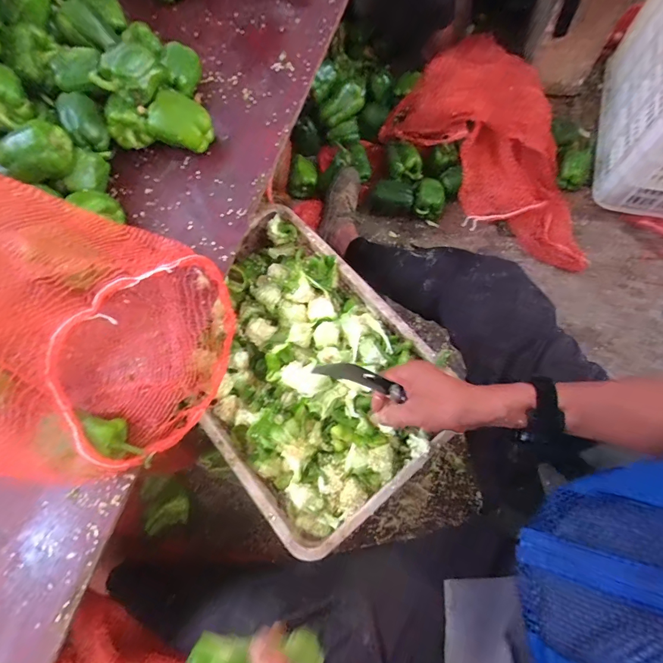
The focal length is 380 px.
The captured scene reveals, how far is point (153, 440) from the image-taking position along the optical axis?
534 mm

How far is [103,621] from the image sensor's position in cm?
73.5

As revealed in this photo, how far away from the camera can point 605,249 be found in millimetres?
911

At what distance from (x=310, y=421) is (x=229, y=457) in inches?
5.36

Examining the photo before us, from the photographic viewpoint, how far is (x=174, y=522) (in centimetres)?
81.3

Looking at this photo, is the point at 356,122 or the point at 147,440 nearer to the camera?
the point at 147,440

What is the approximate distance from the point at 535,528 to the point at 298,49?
86.7 cm

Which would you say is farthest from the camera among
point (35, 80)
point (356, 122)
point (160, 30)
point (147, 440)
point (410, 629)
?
point (356, 122)

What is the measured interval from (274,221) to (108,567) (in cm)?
73.9

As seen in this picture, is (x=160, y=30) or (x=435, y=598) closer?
(x=435, y=598)

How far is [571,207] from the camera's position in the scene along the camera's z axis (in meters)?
0.944

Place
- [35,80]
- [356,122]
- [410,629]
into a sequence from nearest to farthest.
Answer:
[410,629] → [35,80] → [356,122]

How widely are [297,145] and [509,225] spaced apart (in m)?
0.600

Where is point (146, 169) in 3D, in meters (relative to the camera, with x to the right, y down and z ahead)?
(-0.336, -0.294, 0.695)

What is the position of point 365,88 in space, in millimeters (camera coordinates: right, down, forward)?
(98, -694, 1092)

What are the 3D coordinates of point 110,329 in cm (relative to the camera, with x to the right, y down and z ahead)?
(-33.6, -0.3, 58.3)

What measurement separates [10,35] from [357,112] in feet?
2.367

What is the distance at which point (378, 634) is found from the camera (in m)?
0.477

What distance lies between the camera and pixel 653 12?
855mm

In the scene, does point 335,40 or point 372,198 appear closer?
point 372,198

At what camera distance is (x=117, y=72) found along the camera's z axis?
59.8 centimetres

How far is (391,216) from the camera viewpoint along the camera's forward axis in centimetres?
100.8

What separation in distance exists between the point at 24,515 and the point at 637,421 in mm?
764
